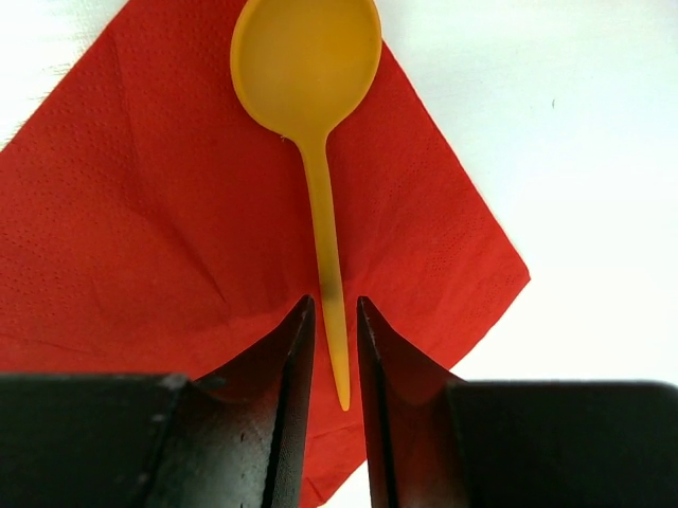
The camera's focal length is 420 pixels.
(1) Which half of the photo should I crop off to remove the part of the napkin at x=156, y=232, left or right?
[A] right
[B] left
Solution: B
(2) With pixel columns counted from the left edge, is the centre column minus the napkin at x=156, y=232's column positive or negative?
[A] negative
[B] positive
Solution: B
